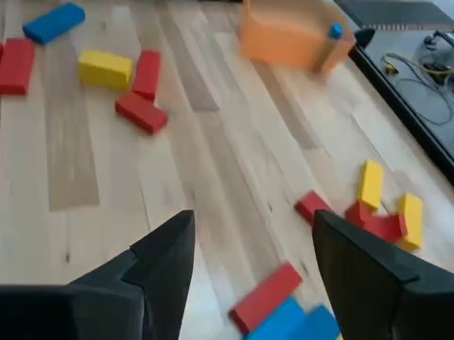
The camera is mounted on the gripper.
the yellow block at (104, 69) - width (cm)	4
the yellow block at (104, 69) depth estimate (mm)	382
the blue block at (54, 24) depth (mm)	425
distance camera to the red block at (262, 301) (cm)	28
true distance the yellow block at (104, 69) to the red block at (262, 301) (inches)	13
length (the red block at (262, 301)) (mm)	77
